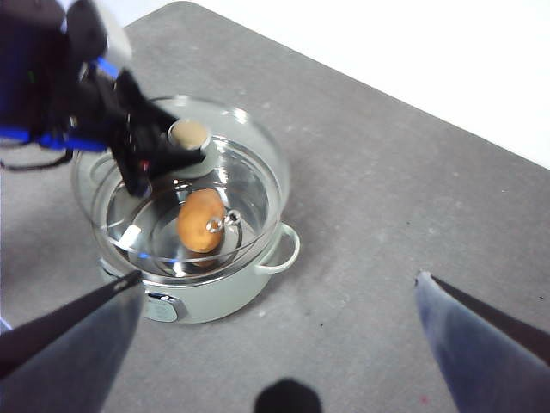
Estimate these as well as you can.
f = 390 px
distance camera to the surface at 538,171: 75 cm
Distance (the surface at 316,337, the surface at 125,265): 27 cm
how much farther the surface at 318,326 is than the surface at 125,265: 11 cm
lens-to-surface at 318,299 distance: 57 cm
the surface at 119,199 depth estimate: 53 cm
